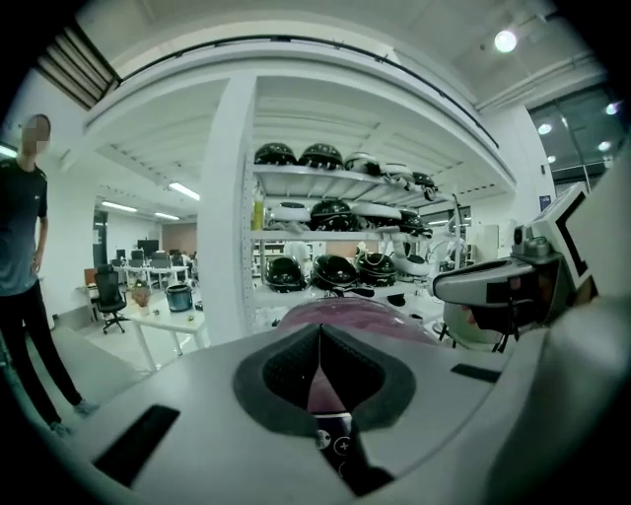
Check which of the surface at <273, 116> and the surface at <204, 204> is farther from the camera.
Measured from the camera, the farther of the surface at <273, 116> and the surface at <204, 204> is the surface at <273, 116>.
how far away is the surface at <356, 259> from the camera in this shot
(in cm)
In camera coordinates, the surface at <356, 259> has a depth of 134.2 cm.
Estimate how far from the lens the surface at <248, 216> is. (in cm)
From the viewpoint of this photo, the surface at <248, 216> is 82.8 cm away.
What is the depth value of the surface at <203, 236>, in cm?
The estimated depth of the surface at <203, 236> from the camera is 67.7 cm.
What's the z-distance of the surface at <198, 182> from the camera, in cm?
In camera coordinates, the surface at <198, 182> has a depth of 269.4 cm.
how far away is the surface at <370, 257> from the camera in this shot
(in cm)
The z-distance from the camera to the surface at <370, 257> is 117.6 cm.
